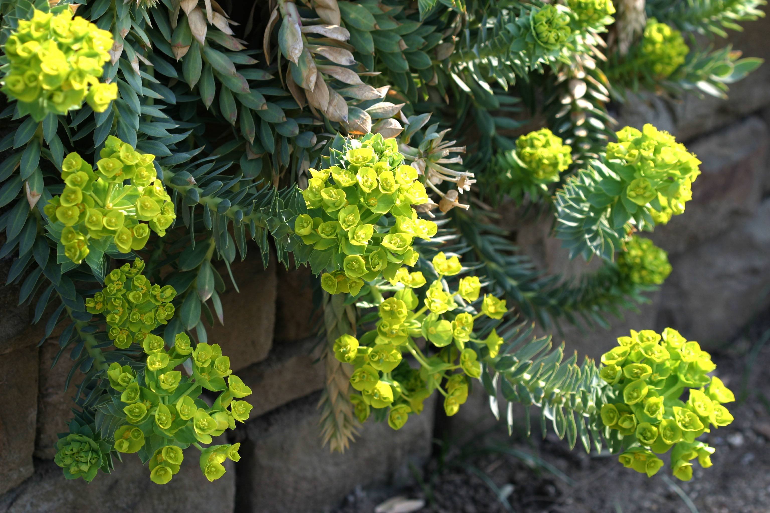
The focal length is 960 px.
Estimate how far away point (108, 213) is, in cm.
42.6
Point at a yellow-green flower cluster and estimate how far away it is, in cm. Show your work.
Location: (438, 336)
Opposite edges: (355, 408), (480, 290)
Size in the image = √((480 − 355)² + (408 − 290)²) = 172 px
Real size ≈ 9.2 cm
Distance = focal length × real size ÷ size in the image = 960 × 9.2 ÷ 172 = 51.3 cm
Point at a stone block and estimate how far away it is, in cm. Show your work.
Location: (53, 398)
Opposite edges: (47, 458), (56, 340)
Size in the image = √((56 − 47)² + (458 − 340)²) = 118 px
Real size ≈ 6.9 cm
Distance = focal length × real size ÷ size in the image = 960 × 6.9 ÷ 118 = 56.1 cm
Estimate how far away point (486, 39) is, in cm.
55.6
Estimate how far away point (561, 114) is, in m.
0.664
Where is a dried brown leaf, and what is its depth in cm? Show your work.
Location: (327, 31)
Opposite edges: (302, 27), (350, 34)
Size in the image = √((350 − 302)² + (34 − 27)²) = 49 px
Real size ≈ 2.5 cm
Distance = focal length × real size ÷ size in the image = 960 × 2.5 ÷ 49 = 49.0 cm
